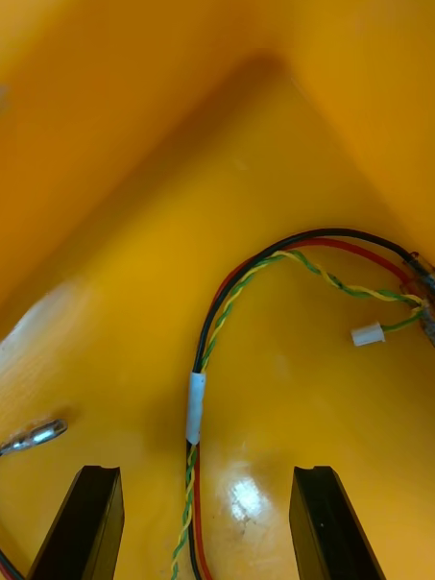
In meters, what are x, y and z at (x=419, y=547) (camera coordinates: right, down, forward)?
(0.071, 0.091, 0.134)

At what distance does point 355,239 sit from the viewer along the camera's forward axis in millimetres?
104

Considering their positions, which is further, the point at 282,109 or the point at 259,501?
the point at 259,501

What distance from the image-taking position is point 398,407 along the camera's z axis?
118 millimetres

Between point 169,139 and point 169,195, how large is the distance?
14 millimetres

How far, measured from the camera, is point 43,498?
0.124 metres

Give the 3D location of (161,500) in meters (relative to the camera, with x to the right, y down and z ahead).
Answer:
(-0.019, 0.071, 0.125)

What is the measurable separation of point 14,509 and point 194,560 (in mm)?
64

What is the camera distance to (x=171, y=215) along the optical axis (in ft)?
0.333

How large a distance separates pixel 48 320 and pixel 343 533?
0.302ft

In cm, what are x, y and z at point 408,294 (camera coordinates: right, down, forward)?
(5.4, 0.1, 10.7)

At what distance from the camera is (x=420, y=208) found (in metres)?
0.092

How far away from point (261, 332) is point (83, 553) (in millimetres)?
68

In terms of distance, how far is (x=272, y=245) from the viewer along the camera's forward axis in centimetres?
10.3

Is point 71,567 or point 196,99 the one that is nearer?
point 71,567

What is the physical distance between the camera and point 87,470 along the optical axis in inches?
3.84

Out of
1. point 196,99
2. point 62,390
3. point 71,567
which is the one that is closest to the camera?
point 71,567

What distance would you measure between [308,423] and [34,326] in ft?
0.290

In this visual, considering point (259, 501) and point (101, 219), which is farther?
point (259, 501)

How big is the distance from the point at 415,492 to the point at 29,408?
129mm

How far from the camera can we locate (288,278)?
0.107 meters

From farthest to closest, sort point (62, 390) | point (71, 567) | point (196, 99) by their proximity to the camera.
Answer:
point (62, 390) → point (196, 99) → point (71, 567)

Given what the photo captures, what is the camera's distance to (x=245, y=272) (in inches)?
4.12
